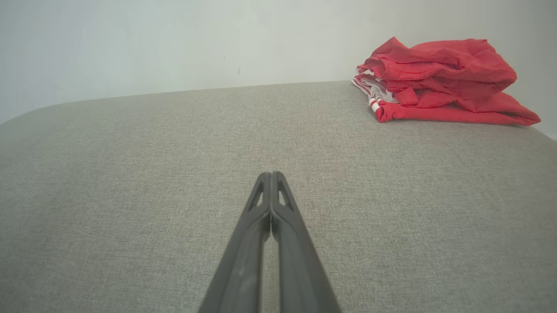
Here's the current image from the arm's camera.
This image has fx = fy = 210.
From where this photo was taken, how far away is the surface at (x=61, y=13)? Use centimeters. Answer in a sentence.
The distance from the camera to the surface at (x=61, y=13) is 50.3 cm.
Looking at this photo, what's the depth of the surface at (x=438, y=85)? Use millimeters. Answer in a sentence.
Looking through the camera, the surface at (x=438, y=85) is about 273 mm away.
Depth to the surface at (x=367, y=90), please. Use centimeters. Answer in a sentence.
Looking through the camera, the surface at (x=367, y=90) is about 35.9 cm away.
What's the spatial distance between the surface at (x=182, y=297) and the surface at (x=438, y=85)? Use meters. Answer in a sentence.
Between the surface at (x=182, y=297) and the surface at (x=438, y=85), the distance is 0.366 m.
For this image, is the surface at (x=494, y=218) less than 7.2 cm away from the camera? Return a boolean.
false
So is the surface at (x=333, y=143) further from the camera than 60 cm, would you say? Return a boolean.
false
